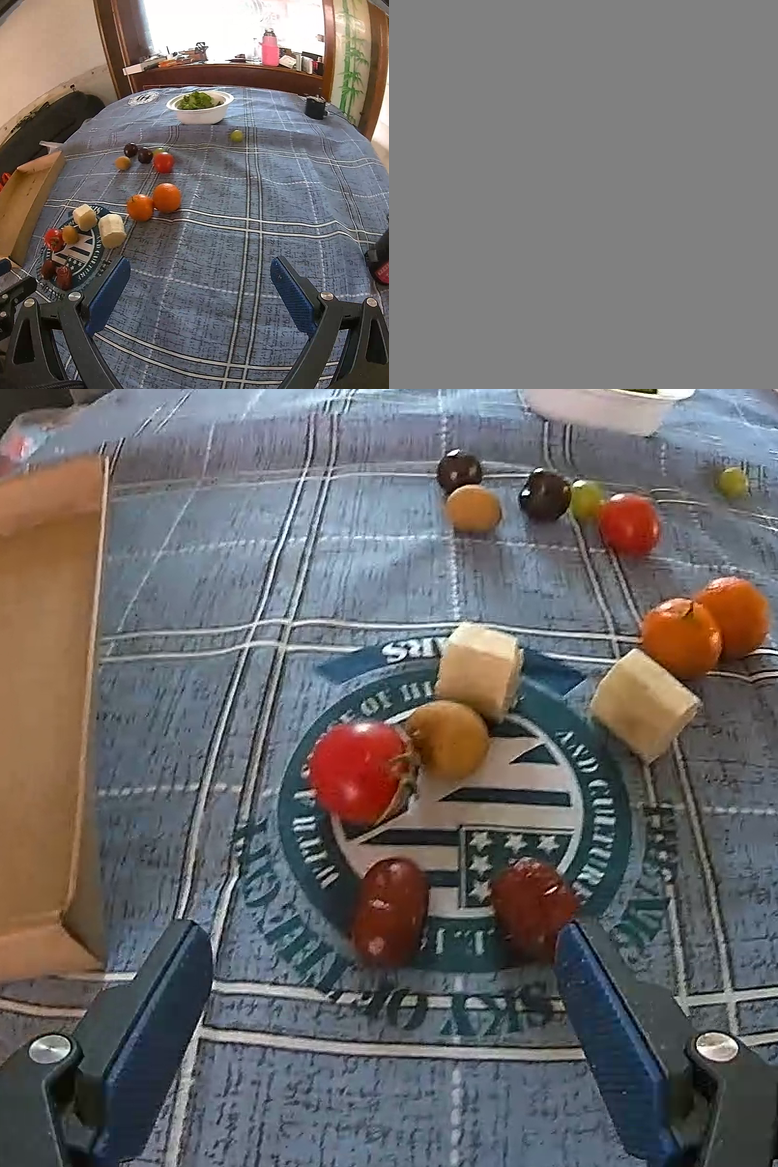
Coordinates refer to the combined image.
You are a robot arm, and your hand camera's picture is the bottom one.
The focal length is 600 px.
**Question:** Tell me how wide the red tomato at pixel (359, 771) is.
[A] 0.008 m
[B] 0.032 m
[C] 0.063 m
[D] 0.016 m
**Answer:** B

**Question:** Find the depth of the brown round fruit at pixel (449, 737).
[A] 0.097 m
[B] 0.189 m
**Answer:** B

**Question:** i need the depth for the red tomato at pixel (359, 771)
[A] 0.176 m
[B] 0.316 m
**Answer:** A

